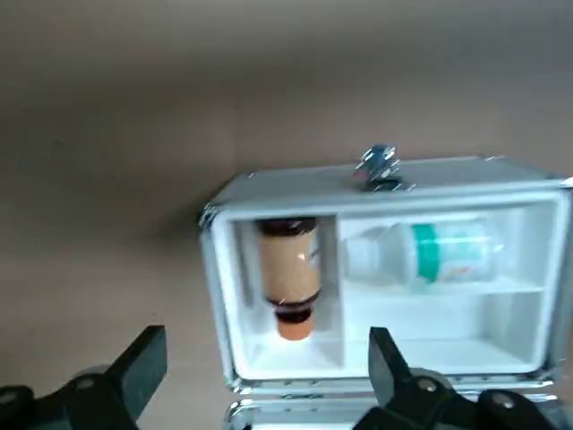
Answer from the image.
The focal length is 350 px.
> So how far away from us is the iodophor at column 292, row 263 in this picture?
23.6 cm
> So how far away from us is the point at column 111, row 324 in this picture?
40.9 cm
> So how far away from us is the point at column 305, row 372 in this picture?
27.4 cm
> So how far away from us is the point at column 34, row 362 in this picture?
43.6 cm
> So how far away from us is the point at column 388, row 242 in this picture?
23.4 cm
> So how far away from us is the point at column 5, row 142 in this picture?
34.8 cm
